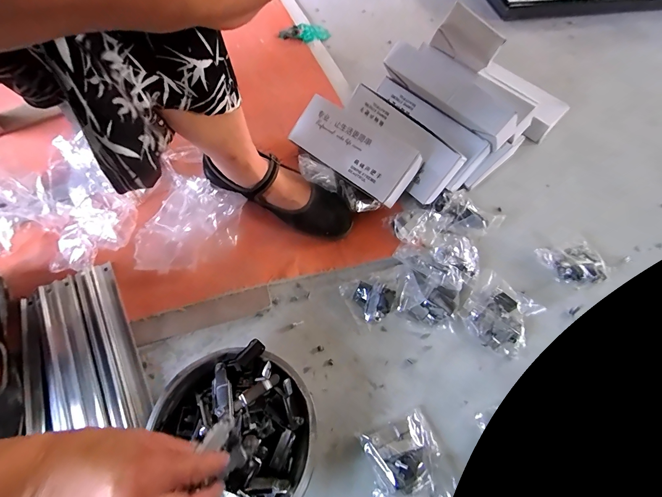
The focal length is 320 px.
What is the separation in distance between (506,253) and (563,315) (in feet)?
0.391

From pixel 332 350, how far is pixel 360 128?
33.9 cm

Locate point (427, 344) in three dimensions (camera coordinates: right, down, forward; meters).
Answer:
(0.135, 0.134, 0.444)

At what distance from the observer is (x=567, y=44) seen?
81.2 centimetres

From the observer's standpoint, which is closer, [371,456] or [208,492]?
[208,492]

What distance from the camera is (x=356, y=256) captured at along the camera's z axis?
19.41 inches

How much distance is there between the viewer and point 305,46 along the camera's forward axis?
721mm

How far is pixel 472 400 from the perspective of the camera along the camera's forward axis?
41.3cm

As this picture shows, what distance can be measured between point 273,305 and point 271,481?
0.675 ft

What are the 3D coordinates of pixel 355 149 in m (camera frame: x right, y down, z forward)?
(0.039, -0.156, 0.501)

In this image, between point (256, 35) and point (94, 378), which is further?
point (256, 35)

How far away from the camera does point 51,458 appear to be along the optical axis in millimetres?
231

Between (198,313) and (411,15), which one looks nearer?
(198,313)

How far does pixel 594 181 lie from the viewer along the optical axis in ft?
2.008

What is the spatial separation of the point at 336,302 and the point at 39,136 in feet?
2.006

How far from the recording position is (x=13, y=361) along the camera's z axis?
395 millimetres

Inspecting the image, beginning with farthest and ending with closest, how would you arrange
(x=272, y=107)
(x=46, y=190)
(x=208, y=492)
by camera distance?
(x=272, y=107), (x=46, y=190), (x=208, y=492)

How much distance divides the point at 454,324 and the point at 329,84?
1.729 ft

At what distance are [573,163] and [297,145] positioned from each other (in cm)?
56.4

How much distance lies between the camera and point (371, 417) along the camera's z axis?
399 mm

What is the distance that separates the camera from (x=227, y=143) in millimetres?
374

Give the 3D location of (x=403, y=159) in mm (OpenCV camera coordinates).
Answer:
(107, -133, 471)

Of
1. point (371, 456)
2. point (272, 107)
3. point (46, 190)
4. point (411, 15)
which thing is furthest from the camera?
point (411, 15)
